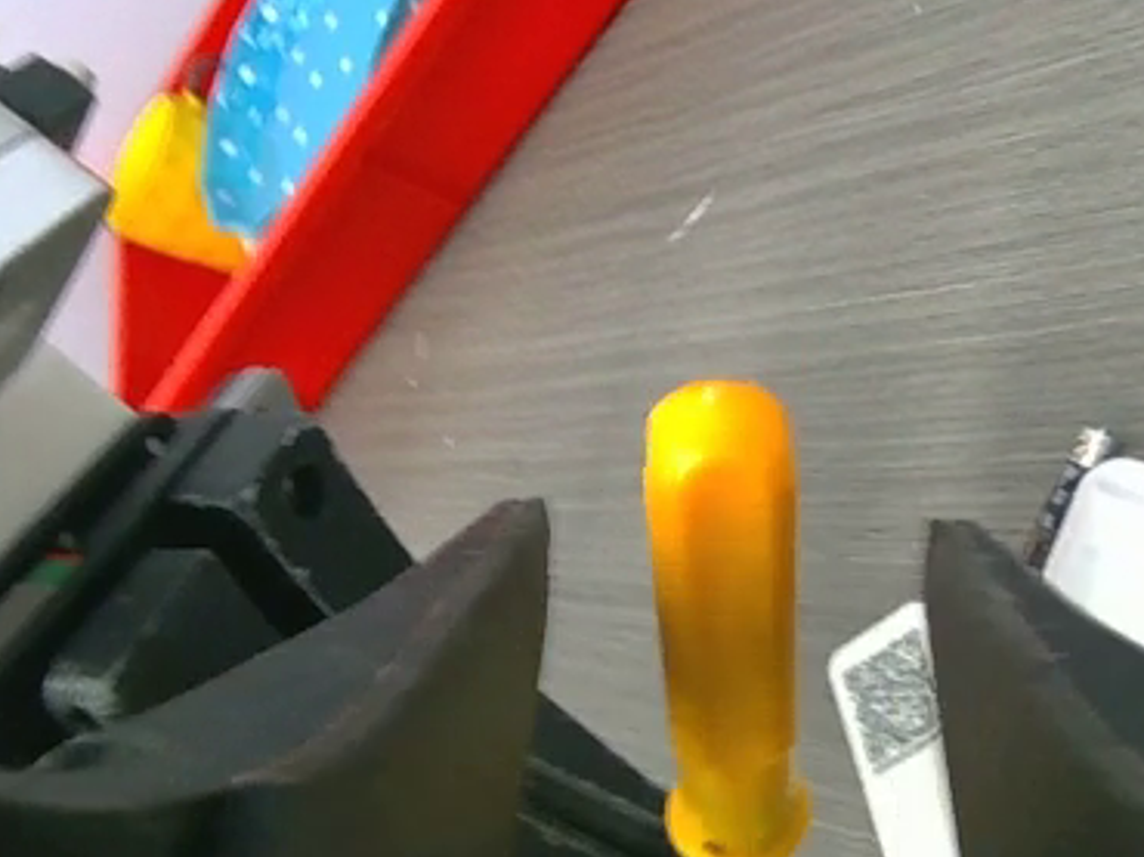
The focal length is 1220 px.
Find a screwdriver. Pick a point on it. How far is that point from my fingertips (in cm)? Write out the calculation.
Where the fingertips would meet: at (732, 538), depth ≈ 14.9 cm
Screwdriver: at (721, 484), depth ≈ 12.1 cm
Ahead = object depth − fingertip depth = 12.1 − 14.9 = -2.8 cm
Right of the fingertips ≈ -0.1 cm
Down from the fingertips ≈ -0.9 cm
Total distance = √(ahead² + right² + down²) = √((-2.8)² + (-0.1)² + (-0.9)²) = 2.9 cm
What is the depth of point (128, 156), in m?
0.715
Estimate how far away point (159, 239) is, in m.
0.688
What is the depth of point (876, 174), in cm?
39.0
